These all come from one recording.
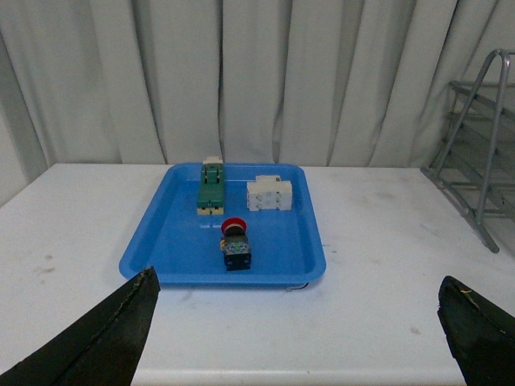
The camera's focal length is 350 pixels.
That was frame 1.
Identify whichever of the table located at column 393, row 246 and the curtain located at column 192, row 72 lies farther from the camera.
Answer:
the curtain
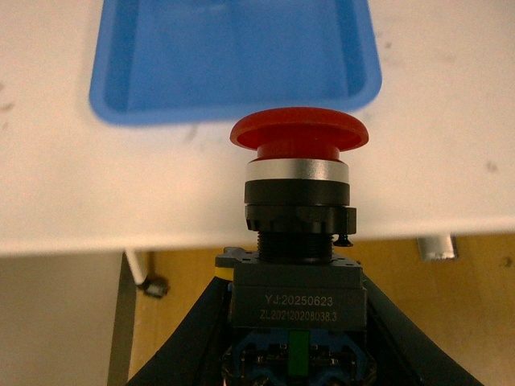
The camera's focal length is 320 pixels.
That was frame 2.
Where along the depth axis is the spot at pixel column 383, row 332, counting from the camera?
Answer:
approx. 7.1 cm
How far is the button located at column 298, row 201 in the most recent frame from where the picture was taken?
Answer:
approx. 7.6 cm
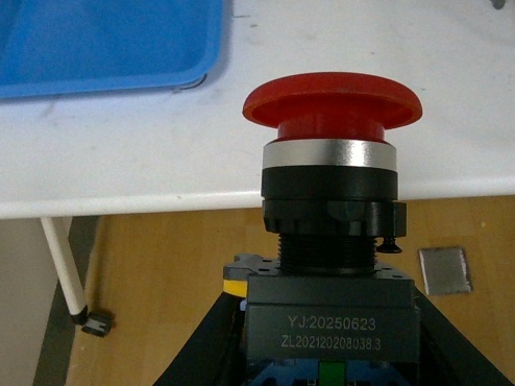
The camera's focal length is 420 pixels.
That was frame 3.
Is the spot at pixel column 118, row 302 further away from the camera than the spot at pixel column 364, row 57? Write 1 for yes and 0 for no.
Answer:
1
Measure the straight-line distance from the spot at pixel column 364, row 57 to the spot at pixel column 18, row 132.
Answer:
approx. 34.1 cm
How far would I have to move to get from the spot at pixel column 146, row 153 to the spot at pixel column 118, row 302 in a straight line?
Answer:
approx. 94.2 cm
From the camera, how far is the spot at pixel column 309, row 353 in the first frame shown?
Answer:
approx. 36.5 cm
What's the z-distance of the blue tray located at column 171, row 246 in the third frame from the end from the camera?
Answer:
approx. 51.7 cm
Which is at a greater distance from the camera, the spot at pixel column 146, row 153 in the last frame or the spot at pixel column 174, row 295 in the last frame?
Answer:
the spot at pixel column 174, row 295 in the last frame
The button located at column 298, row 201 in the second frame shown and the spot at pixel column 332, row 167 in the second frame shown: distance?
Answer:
approx. 1.3 cm
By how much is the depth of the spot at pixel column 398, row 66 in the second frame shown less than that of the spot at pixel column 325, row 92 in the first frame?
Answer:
32.1 cm
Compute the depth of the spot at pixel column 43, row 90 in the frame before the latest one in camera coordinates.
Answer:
approx. 33.9 cm
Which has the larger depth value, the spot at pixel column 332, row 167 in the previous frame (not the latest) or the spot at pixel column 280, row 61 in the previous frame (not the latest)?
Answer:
the spot at pixel column 280, row 61 in the previous frame (not the latest)
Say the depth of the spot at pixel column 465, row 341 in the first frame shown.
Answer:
approx. 8.6 cm
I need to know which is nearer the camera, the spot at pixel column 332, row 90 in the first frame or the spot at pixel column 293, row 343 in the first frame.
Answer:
the spot at pixel column 293, row 343 in the first frame
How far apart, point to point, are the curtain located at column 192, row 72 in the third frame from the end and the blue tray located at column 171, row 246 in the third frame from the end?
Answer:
approx. 31.3 cm
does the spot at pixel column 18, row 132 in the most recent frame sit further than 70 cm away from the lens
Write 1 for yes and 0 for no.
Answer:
0
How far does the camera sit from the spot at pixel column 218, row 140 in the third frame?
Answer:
approx. 37.4 cm
